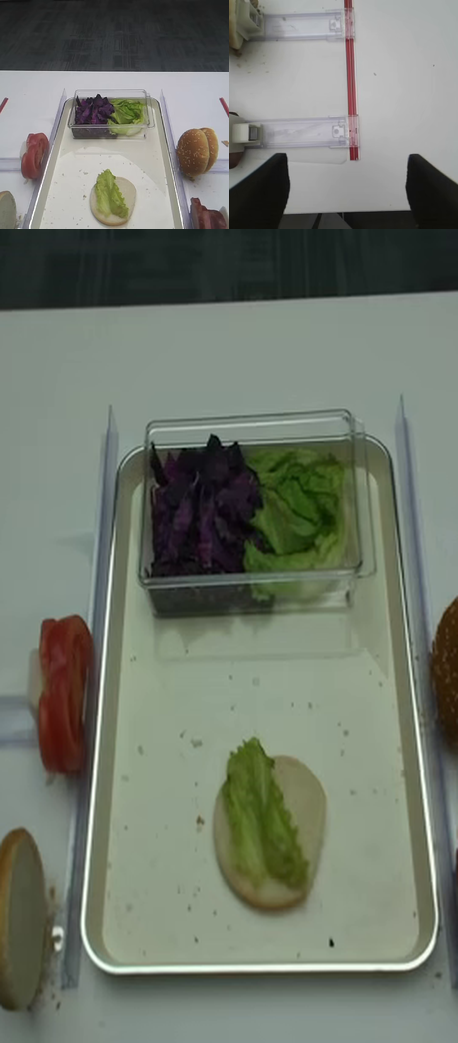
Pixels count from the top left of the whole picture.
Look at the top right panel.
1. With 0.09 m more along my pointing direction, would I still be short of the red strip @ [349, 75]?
yes
